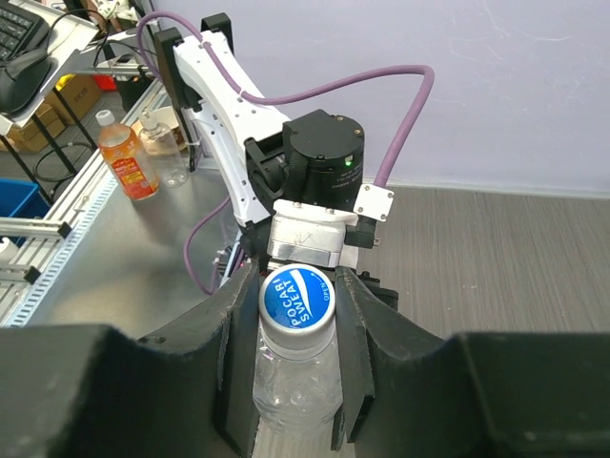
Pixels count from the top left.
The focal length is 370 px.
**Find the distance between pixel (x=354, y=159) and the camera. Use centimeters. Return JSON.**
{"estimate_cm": 27.5}

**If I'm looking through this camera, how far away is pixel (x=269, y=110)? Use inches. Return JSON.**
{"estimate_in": 15.8}

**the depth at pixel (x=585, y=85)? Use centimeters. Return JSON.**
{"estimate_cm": 66.9}

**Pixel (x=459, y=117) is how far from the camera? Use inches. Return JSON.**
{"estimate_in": 29.9}

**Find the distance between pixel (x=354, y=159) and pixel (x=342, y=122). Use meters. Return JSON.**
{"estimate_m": 0.036}

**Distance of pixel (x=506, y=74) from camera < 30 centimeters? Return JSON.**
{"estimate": false}

